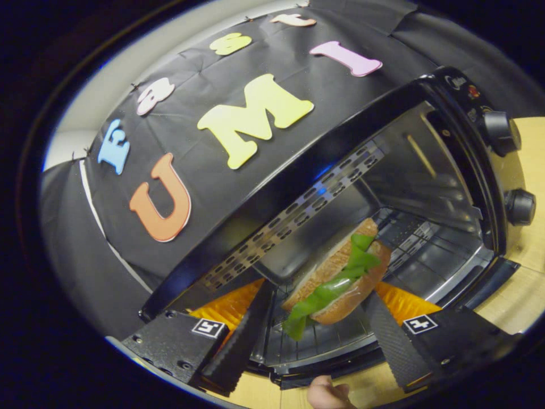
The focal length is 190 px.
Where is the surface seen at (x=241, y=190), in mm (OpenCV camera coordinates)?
(-93, -47, 541)

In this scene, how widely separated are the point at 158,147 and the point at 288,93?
0.541m

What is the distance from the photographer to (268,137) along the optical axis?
21.25 inches

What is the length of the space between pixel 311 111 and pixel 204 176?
1.368ft

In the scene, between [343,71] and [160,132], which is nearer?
[343,71]

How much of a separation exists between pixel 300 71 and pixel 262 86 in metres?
0.157

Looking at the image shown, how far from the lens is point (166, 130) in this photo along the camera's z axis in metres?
0.600

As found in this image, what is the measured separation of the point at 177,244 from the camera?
543mm

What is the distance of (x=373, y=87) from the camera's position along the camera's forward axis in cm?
45.8

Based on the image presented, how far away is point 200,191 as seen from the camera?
56.5 centimetres

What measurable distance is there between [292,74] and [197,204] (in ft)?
2.043

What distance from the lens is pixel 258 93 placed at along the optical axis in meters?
0.549

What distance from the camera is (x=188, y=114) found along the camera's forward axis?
0.595m

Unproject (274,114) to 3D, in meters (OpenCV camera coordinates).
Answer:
(-0.006, -0.335, 0.538)

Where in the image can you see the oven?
(394, 188)

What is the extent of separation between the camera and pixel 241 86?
0.563 metres

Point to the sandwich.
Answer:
(335, 278)
